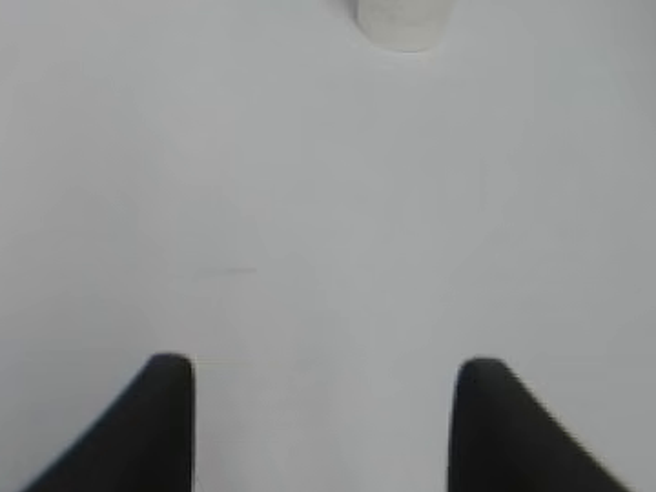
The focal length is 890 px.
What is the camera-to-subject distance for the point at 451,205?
16.84 inches

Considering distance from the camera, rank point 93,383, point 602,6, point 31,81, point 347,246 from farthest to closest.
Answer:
point 602,6 > point 31,81 > point 347,246 > point 93,383

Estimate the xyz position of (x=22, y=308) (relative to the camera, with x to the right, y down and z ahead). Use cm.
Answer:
(-12.8, 2.6, 37.9)

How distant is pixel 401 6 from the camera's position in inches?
17.98

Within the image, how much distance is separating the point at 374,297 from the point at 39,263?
0.15m

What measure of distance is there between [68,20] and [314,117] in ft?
0.49

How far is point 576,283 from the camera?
40.6 centimetres

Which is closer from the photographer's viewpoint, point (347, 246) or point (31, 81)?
point (347, 246)

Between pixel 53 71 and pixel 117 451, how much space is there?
0.40 metres

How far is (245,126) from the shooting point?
0.45m

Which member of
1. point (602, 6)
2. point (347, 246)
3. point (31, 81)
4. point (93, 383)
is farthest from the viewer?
point (602, 6)

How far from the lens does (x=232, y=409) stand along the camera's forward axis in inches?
14.18

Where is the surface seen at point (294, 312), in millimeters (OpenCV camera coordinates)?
(-14, 28, 388)

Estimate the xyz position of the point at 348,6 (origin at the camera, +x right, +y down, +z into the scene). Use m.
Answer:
(0.012, -0.138, 0.508)

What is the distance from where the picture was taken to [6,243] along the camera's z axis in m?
0.40

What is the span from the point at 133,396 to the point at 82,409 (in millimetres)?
265

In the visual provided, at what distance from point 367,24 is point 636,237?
0.18 m

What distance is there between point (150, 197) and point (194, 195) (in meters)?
0.02

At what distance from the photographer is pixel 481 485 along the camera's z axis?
10.6cm

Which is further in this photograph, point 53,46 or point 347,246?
point 53,46

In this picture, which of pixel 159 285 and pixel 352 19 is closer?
pixel 159 285

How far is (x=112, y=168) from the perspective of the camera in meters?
0.43

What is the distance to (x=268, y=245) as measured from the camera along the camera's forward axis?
0.41 metres
